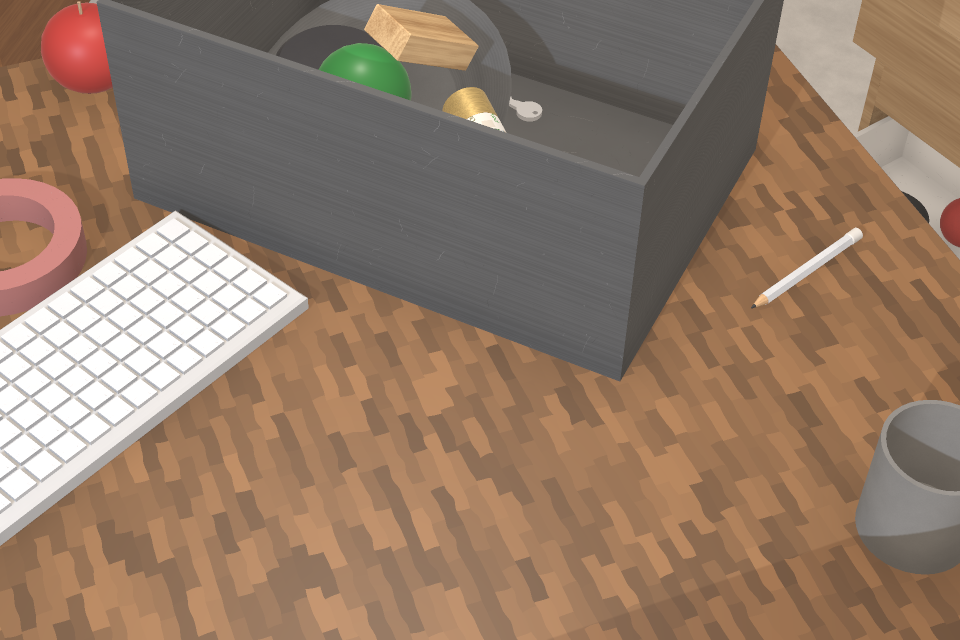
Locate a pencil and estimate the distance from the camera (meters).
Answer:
[808,267], 1.087 meters

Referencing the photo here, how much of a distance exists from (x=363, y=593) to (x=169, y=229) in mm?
320

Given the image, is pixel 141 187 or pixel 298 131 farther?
pixel 141 187

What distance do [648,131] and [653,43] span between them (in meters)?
0.071

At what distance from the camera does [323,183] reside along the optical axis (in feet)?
3.374

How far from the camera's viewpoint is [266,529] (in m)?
0.939

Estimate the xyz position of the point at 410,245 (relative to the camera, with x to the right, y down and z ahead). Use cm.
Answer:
(-4.5, -4.9, 103.0)

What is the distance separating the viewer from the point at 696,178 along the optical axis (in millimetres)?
1024

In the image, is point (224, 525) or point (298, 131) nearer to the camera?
point (224, 525)

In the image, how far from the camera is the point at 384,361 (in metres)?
1.032

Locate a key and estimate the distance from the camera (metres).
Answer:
[526,110], 1.201 metres

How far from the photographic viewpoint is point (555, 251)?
0.970 metres

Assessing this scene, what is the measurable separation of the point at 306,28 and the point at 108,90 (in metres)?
0.166

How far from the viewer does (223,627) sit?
2.927ft

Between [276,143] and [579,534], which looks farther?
[276,143]

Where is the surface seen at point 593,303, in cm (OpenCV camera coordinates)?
(7.1, -1.0, 98.6)

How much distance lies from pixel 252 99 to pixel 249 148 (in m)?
0.044

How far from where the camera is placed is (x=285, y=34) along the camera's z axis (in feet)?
3.895

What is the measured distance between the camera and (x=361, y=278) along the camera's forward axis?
3.531ft
